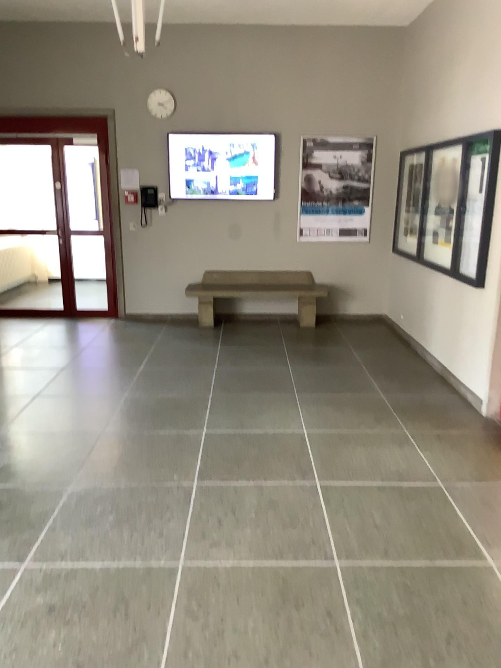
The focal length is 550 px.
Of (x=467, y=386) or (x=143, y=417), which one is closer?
(x=143, y=417)

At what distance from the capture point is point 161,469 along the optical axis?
3.22 meters

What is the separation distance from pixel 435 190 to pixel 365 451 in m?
2.67

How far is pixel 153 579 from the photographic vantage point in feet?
7.64

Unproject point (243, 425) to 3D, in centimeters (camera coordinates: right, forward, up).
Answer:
(-5, 383, -68)

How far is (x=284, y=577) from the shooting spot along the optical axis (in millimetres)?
2348

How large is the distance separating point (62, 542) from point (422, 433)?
2.35m

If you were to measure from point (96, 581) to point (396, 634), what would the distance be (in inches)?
48.0

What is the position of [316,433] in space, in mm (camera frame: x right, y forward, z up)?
(444, 3707, -714)

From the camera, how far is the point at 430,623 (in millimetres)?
2100

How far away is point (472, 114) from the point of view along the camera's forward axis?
14.0 ft

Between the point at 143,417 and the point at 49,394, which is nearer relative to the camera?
the point at 143,417

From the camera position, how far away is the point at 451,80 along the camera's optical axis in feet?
15.1

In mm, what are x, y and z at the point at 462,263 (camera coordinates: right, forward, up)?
(1747, 4551, 519)

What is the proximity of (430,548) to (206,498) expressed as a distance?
44.7 inches

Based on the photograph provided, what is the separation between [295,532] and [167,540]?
607 millimetres

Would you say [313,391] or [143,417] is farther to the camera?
[313,391]

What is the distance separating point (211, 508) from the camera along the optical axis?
2.84 m

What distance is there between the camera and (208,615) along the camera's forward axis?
7.00 ft

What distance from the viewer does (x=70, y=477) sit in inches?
123

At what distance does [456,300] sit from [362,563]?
2.85 meters
